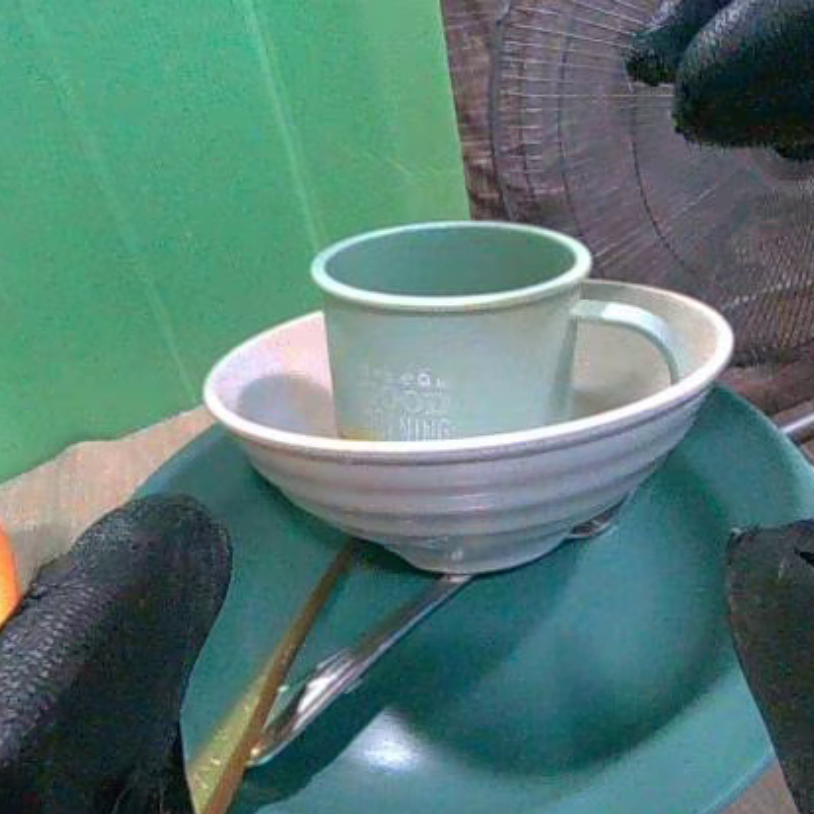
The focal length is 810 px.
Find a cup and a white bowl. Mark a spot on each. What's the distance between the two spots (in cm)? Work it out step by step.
Cup: at (450, 316), depth ≈ 20.8 cm
White bowl: at (475, 503), depth ≈ 19.2 cm
Gap in the image plane ≈ 4.8 cm
Depth gap = 20.8 - 19.2 = 1.6 cm
Straight-line distance = √(gap in the image plane² + depth gap²) = √(4.8² + 1.6²) = 5.1 cm
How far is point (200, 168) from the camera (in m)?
0.34
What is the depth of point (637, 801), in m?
0.17
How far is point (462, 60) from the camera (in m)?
0.62
